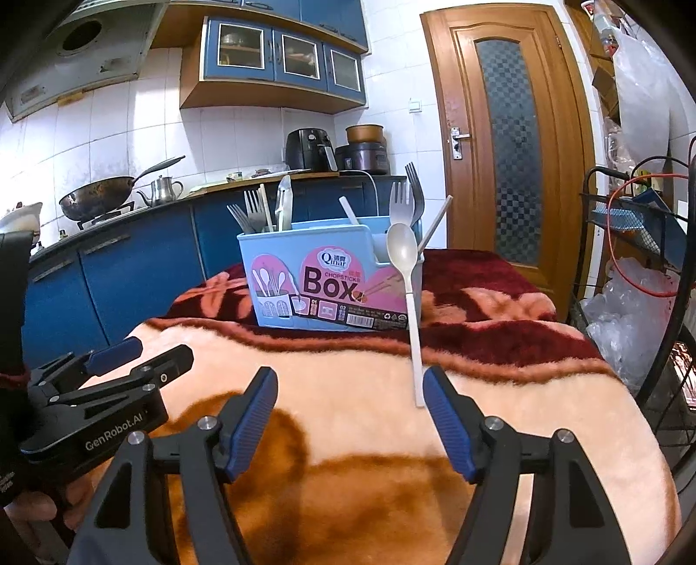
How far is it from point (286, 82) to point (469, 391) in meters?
1.415

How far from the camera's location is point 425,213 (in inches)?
59.01

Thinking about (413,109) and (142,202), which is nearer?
(142,202)

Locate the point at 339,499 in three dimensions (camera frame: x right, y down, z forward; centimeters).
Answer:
(-0.5, 10.1, 10.9)

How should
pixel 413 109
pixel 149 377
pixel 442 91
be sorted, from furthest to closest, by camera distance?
pixel 413 109, pixel 442 91, pixel 149 377

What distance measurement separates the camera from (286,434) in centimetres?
15.4

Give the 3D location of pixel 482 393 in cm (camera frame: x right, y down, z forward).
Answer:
(9.5, 6.6, 16.6)

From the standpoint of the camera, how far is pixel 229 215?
30.20 inches

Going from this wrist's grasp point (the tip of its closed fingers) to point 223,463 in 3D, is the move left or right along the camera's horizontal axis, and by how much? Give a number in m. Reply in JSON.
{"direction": "left", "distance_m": 0.036}

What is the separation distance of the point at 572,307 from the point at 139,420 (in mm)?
638

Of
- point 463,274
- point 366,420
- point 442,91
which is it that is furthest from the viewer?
point 442,91

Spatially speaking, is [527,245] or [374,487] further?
[527,245]

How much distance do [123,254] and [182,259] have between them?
193 mm

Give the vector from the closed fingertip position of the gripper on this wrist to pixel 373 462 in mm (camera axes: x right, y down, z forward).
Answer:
(12, 54, 1)

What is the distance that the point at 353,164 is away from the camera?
1.369m

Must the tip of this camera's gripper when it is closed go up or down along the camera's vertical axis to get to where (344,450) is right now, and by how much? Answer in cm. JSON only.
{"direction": "down", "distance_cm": 5.1}

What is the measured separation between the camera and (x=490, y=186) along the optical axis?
1.127 m

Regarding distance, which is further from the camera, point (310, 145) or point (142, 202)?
point (310, 145)

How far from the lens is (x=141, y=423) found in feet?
0.273

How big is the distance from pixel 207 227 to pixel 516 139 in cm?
141.1

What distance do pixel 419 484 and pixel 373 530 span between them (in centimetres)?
3.5

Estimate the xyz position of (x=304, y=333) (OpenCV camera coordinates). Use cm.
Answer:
(-4.6, 3.2, 27.0)

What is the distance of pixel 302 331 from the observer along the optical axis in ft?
0.902

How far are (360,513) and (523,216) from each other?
1.440 meters

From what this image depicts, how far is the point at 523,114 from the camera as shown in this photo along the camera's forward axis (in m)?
0.861

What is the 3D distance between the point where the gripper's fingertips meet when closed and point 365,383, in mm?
72

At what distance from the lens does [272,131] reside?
4.198ft
